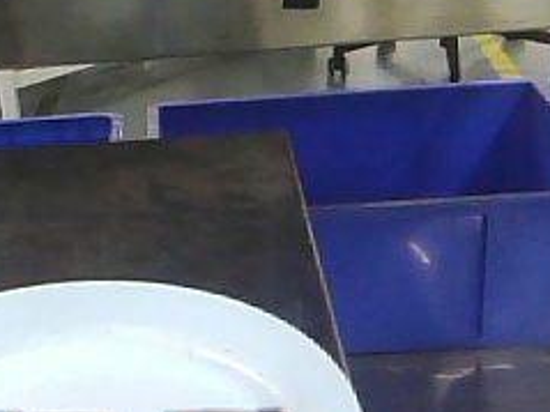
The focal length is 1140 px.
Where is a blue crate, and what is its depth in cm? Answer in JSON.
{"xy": [468, 201], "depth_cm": 107.4}
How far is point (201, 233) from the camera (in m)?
0.509
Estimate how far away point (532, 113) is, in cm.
123.0
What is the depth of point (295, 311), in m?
0.436
